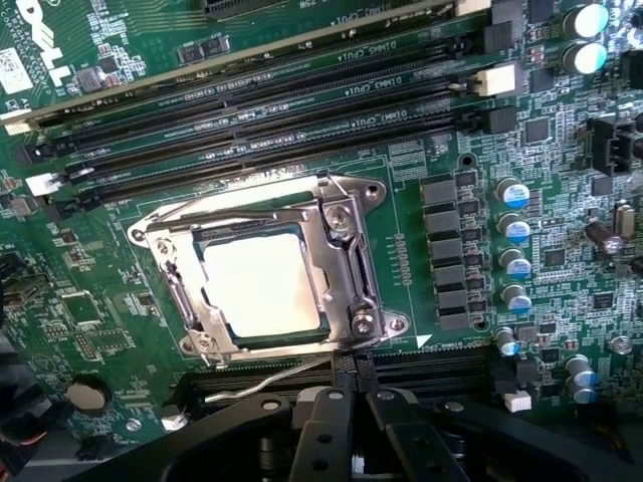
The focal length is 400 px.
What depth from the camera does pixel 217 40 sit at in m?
0.123

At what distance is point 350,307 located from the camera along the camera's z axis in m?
0.153

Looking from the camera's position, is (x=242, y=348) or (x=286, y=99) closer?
(x=286, y=99)

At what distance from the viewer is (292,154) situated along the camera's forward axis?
13.3cm

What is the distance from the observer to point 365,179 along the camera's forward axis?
13.3 cm

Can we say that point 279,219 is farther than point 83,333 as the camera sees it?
No

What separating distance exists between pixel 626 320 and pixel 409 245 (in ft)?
0.284

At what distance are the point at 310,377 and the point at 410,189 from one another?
93 millimetres

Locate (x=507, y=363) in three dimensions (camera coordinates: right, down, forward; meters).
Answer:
(0.075, 0.047, 0.158)

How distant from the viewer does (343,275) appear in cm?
14.5

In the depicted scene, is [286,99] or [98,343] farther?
[98,343]

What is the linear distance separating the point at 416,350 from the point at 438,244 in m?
0.052

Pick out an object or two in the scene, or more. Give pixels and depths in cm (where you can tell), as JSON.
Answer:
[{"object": "green motherboard", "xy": [562, 311], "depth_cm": 14.7}, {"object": "thin wire lever", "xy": [273, 377]}]

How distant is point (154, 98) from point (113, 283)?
0.084 m

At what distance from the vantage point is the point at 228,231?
0.476 ft

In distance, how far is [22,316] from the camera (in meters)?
0.186

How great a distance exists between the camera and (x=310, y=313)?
153 mm

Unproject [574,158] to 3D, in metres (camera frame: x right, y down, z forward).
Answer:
(0.080, -0.028, 0.124)
